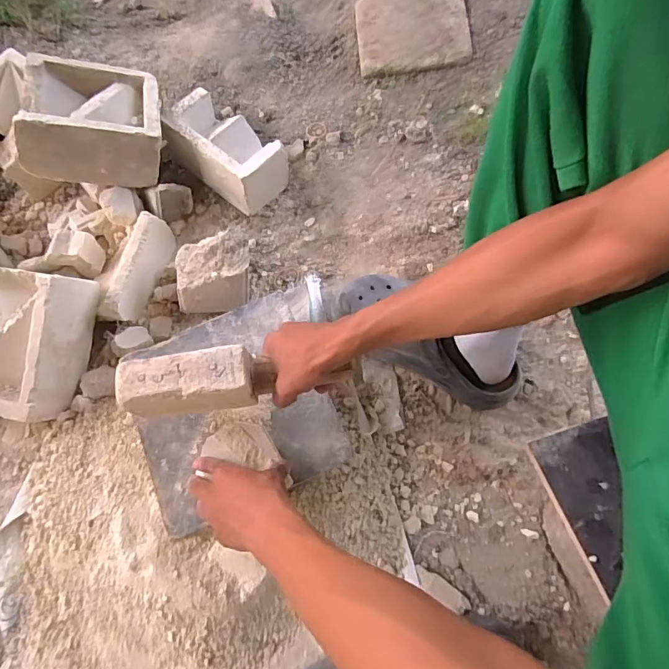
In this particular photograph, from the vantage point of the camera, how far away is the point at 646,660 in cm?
32.3

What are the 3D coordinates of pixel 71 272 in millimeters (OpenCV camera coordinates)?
(-421, -101, 709)

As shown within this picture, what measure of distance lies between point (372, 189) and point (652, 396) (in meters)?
0.543

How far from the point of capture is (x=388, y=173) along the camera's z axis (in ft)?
2.641

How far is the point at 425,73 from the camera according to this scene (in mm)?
848

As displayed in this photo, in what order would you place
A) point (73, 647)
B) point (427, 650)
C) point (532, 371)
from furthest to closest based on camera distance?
point (532, 371) > point (73, 647) > point (427, 650)

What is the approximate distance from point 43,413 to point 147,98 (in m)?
0.512

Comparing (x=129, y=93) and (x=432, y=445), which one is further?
(x=129, y=93)

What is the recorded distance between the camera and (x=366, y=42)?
2.764ft

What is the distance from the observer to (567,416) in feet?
2.176

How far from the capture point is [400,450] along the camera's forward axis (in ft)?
2.149

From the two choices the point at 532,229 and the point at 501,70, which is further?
the point at 501,70

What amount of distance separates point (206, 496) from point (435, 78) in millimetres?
796

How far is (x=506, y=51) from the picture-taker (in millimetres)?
829

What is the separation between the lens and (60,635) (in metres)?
0.536

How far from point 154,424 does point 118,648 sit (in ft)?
0.795

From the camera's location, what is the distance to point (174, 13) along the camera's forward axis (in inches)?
43.38

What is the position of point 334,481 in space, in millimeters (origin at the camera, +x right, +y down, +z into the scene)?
(-3, 184, 599)

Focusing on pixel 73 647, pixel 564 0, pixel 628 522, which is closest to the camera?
pixel 564 0

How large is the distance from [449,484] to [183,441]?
35.2cm

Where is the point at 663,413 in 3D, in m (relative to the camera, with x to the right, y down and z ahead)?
(0.237, 0.056, 0.364)

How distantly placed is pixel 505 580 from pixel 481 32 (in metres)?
0.884

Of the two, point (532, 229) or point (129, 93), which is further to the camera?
point (129, 93)
